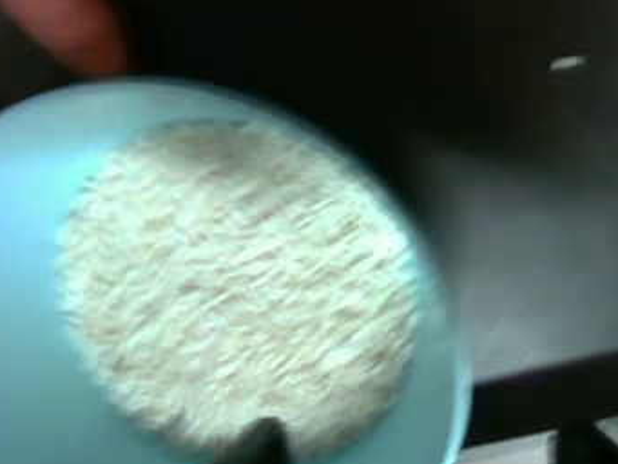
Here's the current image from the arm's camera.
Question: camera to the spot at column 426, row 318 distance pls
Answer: Approximately 0.147 meters.

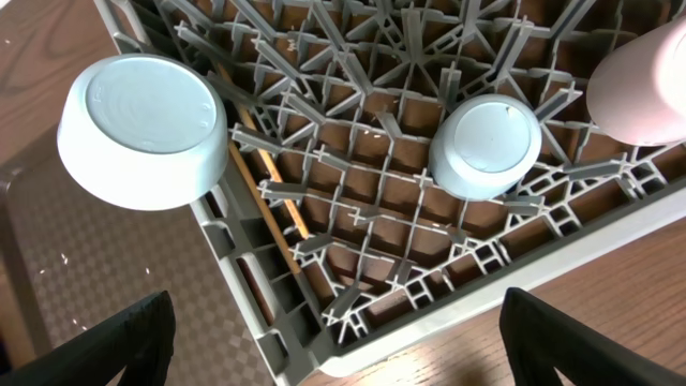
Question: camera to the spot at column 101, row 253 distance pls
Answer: Approximately 0.415 meters.

